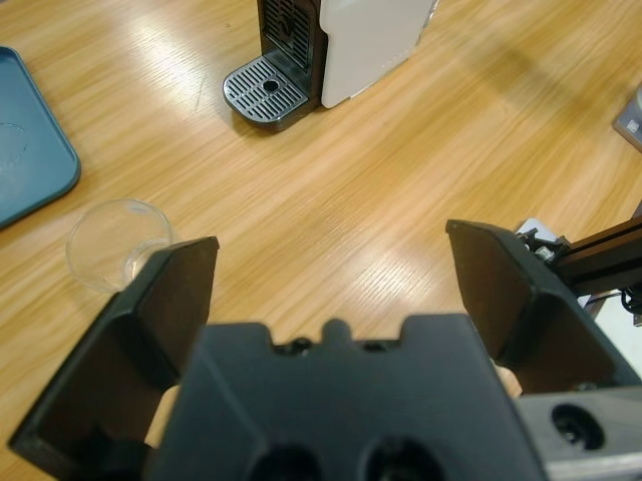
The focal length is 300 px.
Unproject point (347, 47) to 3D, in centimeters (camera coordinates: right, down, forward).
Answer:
(2.1, -22.1, 30.9)

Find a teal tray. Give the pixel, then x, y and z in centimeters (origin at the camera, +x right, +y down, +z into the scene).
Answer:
[26,151], at (-32.1, -11.5, 30.7)

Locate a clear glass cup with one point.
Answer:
(115, 244)

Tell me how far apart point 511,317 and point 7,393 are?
1.248 feet

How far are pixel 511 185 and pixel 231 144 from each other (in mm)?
355

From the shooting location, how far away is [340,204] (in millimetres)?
345

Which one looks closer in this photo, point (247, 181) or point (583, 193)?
point (247, 181)

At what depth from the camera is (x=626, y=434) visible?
0.142 feet

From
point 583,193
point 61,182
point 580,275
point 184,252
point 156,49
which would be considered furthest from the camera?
point 583,193

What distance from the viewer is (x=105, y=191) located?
0.310 metres

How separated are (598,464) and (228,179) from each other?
0.351 meters

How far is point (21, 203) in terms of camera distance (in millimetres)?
291

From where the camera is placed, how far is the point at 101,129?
33.0 centimetres

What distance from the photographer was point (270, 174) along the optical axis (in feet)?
1.127

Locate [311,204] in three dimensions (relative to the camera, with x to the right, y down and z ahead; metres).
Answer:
(-0.019, -0.063, 0.340)

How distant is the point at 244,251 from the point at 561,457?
0.300 m

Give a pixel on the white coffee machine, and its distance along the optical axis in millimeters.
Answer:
(356, 40), 310 millimeters

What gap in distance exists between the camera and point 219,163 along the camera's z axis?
33.9 cm

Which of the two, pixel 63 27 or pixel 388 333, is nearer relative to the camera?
pixel 388 333

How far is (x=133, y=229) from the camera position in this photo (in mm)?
303
